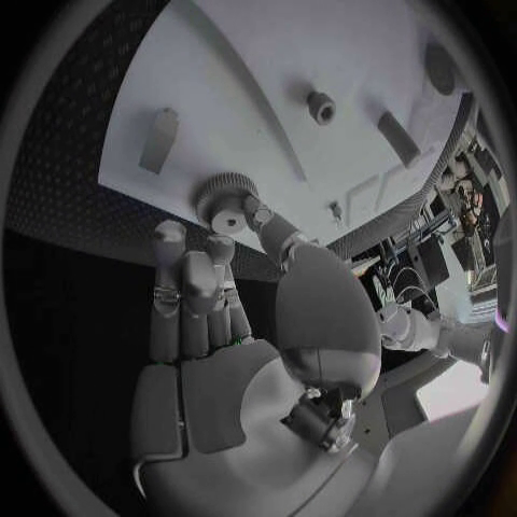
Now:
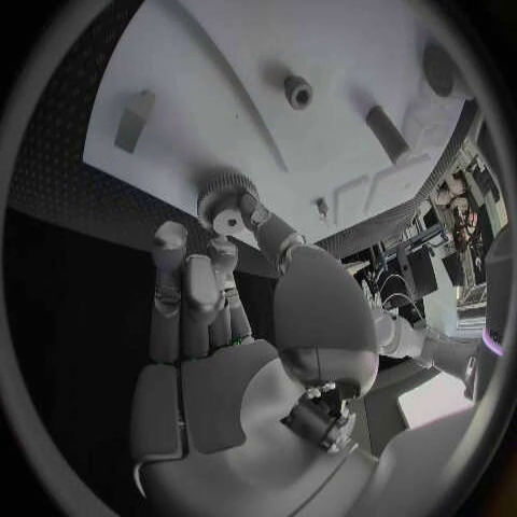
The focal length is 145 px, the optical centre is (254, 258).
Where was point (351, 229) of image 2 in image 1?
[362, 228]
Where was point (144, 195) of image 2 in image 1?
[163, 214]
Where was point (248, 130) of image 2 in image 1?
[269, 145]
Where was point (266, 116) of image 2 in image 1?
[289, 131]
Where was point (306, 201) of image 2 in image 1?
[321, 207]
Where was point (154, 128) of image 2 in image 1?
[176, 147]
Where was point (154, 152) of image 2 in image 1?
[175, 170]
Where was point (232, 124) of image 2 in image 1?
[254, 139]
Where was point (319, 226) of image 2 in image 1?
[332, 229]
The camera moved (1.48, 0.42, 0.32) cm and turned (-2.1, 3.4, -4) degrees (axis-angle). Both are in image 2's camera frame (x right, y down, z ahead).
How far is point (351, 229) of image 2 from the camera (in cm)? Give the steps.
Same point in image 1: (362, 228)
Lens distortion: too large to triangulate
Depth by eye ≈ 32.2 cm
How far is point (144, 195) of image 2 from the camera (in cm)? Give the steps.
Same point in image 1: (163, 214)
Lens distortion: too large to triangulate
Depth by eye ≈ 11.4 cm
